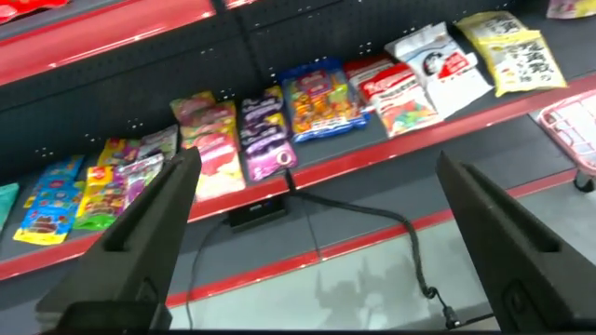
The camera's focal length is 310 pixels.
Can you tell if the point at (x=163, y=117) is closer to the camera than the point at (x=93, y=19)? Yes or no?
no
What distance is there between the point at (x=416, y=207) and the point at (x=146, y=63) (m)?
0.872 metres
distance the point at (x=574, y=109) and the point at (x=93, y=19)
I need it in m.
1.384 metres
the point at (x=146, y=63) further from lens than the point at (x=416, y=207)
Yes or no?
no
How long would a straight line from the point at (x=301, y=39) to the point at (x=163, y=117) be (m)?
0.423 metres
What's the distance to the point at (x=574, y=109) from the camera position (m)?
1.064 metres
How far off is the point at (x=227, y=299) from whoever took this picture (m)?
1.015 metres
